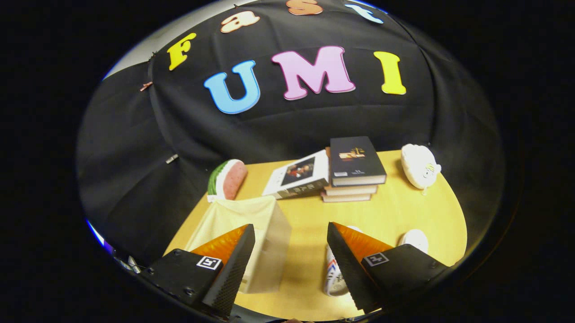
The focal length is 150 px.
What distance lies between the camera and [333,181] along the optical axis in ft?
1.396

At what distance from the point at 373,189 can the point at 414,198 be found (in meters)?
0.181

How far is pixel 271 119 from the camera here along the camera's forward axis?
2.438ft

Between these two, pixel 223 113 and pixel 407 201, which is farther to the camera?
pixel 223 113

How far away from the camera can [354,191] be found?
0.427 meters

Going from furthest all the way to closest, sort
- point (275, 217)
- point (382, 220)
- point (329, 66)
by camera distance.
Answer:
point (329, 66)
point (382, 220)
point (275, 217)

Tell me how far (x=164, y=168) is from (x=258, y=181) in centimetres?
79.2

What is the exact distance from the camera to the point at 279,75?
58.3 centimetres

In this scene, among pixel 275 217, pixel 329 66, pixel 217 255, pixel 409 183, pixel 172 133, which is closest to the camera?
pixel 217 255

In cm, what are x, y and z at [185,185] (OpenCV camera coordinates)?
(-85.2, 16.8, 96.2)

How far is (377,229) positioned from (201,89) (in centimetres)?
111.8

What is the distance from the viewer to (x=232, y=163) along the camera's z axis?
2.197ft

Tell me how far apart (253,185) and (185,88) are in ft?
2.746

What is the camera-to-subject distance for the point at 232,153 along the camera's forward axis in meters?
0.897

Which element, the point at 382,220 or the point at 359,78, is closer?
the point at 382,220

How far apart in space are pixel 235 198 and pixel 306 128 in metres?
0.538

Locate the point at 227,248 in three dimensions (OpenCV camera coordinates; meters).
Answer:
(-0.050, 0.072, 0.090)

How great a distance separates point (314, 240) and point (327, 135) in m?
0.599

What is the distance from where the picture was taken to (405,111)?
1.933 feet

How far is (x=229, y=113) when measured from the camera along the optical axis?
0.741m

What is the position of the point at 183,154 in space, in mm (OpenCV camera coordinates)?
(-819, -112, 900)

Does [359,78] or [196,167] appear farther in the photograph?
[196,167]

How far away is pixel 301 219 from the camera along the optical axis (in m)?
0.455
